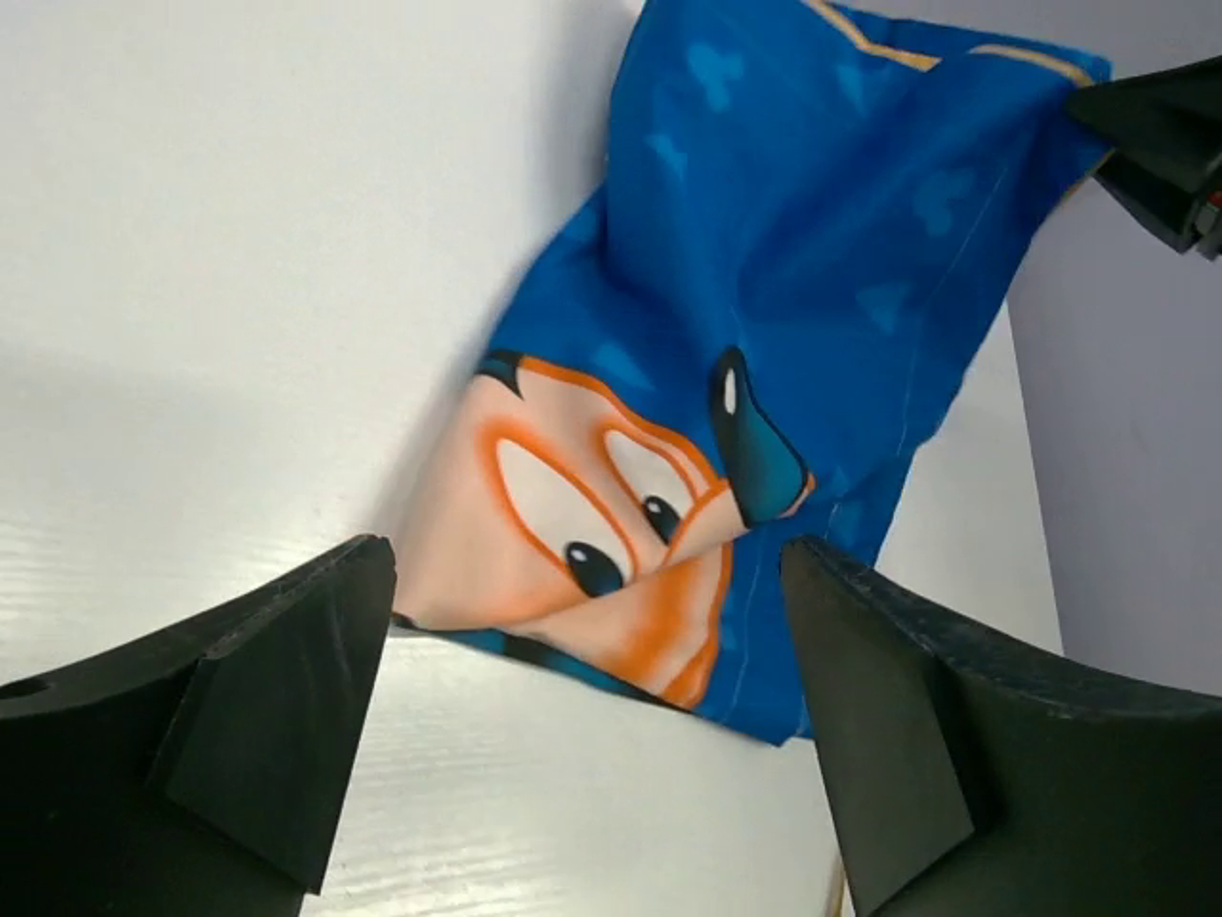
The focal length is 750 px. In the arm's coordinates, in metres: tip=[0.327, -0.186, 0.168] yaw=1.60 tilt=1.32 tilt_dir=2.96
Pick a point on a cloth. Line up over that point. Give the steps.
Cloth: at (718, 371)
Spot straight below the gripper: (323, 635)
Offset right in the picture: about 0.142 m
Offset up in the picture: about 0.123 m
Picture right, in the arm's axes = (cos(yaw), sin(yaw)) = (cos(1.60), sin(1.60)) = (-0.029, 1.000)
Picture up, in the arm's axes = (-sin(yaw), cos(yaw)) = (-1.000, -0.029)
Move = offset right * picture right + offset up * picture up = 0.142 * (-0.029, 1.000) + 0.123 * (-1.000, -0.029) = (-0.127, 0.138) m
New position = tip + move = (0.327, -0.186) + (-0.127, 0.138) = (0.200, -0.048) m
Distance to move = sqrt((-0.127)^2 + 0.138^2) = 0.188 m
Already lined up (within 0.02 m)? 0.188 >= 0.02, so no
